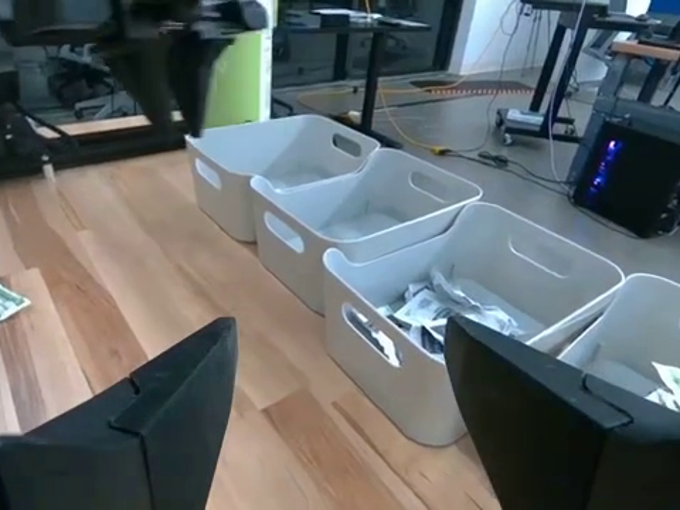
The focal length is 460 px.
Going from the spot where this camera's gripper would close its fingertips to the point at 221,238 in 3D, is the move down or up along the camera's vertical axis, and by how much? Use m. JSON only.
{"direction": "up", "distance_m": 0.036}

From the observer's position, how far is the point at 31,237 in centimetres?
44.4

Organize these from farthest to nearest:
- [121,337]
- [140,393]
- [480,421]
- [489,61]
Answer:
1. [489,61]
2. [121,337]
3. [480,421]
4. [140,393]

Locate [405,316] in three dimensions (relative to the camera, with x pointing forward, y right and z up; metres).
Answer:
(0.376, 0.052, -0.050)

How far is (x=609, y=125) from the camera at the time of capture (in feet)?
8.433

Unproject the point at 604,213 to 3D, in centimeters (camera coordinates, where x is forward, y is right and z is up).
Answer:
(263.1, 144.4, 23.0)

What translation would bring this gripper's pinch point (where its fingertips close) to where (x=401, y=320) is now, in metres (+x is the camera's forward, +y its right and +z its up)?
(0.263, 0.046, -0.034)

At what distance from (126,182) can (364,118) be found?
3.021 metres

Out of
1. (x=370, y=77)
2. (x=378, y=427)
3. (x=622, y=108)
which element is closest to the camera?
(x=378, y=427)

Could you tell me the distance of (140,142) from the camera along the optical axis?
2.130ft

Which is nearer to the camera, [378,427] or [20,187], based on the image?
[378,427]

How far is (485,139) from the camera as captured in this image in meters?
3.570

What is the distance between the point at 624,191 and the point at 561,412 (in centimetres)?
287.5

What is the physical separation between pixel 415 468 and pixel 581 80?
455.1 centimetres

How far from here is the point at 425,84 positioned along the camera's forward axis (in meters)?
4.753

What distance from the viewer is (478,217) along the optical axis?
0.425 meters

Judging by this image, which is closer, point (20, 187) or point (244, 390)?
point (244, 390)

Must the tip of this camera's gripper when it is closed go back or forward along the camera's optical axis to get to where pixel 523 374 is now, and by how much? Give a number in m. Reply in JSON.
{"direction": "back", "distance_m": 0.033}

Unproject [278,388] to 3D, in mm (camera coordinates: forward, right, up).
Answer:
(322, -44, -94)

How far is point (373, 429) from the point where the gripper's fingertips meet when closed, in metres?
0.217

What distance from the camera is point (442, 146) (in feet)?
11.005

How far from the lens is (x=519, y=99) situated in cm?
434.6

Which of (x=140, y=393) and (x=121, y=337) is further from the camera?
(x=121, y=337)

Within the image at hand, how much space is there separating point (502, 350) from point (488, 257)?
1.192 feet

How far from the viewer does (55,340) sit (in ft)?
1.092

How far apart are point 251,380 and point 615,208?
2.740 meters

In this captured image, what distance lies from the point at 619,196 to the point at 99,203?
8.858ft
